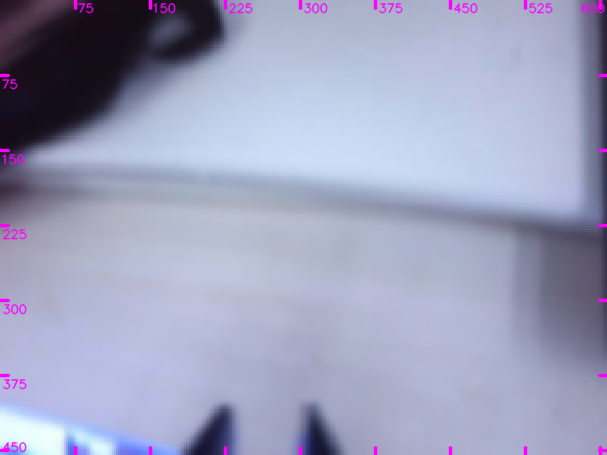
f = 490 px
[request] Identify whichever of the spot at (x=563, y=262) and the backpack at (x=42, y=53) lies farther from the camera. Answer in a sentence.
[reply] The backpack at (x=42, y=53) is further away.
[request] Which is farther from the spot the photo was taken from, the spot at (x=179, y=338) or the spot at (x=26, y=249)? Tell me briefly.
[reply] The spot at (x=26, y=249), by depth.
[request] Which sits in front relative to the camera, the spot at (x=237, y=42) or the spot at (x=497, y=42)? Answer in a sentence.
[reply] The nearer one is the spot at (x=497, y=42).
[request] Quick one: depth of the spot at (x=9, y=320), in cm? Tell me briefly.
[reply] Approximately 34cm.
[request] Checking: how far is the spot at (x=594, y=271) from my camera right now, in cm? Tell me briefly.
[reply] 26cm.
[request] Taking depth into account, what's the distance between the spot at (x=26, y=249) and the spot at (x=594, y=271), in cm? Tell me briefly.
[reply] About 39cm apart.
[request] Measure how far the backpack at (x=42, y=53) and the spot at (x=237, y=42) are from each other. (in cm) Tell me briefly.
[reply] Roughly 14cm.
